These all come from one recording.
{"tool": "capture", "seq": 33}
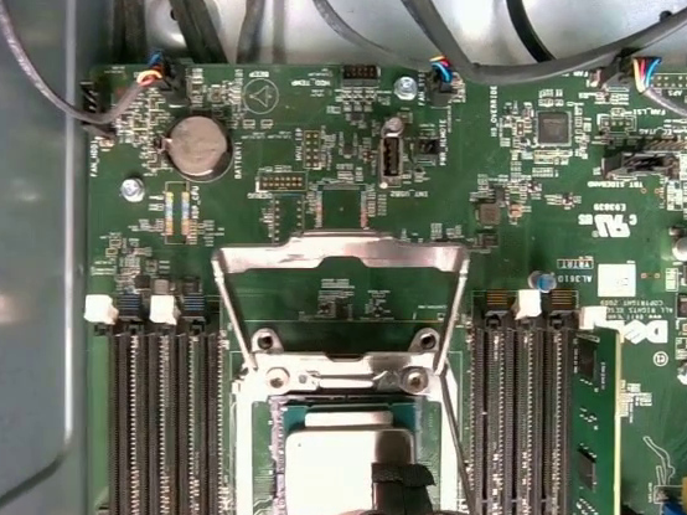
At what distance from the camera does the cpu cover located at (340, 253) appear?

Around 11.6cm.

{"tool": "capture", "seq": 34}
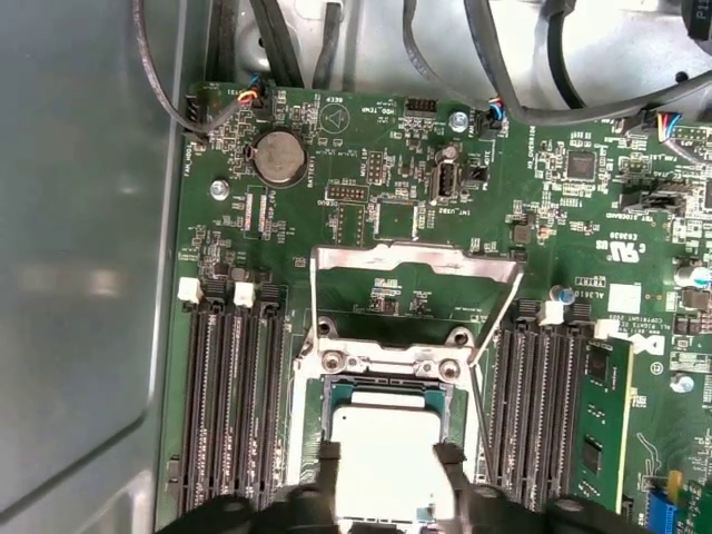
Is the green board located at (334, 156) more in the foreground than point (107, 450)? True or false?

False.

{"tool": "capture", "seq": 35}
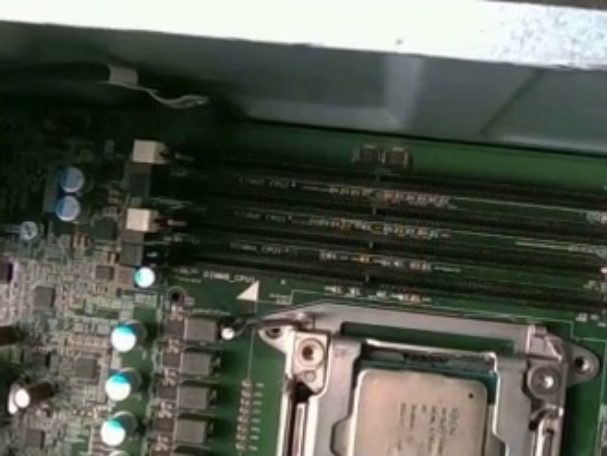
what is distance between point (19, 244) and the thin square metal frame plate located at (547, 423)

17.3cm or so.

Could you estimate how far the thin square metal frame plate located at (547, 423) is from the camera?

Depth: 21.3cm.

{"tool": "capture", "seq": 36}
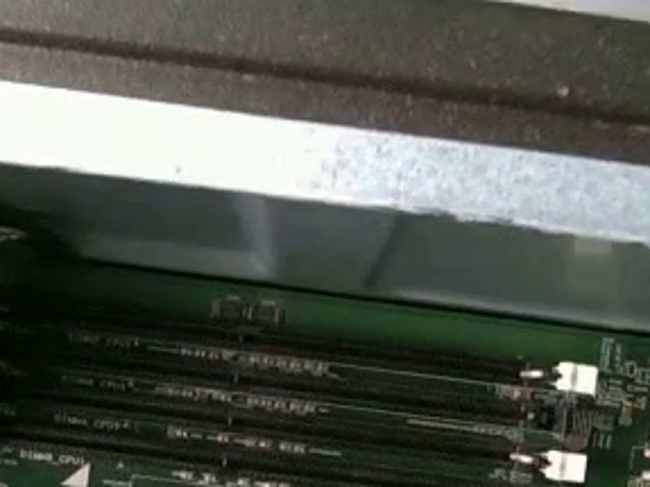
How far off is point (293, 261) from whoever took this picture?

About 19.1cm.

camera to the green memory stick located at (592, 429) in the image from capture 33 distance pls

Looks like 14.5cm.

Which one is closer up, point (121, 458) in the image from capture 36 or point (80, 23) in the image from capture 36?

The closer one is point (80, 23) in the image from capture 36.

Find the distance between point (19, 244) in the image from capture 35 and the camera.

24.0cm, roughly.

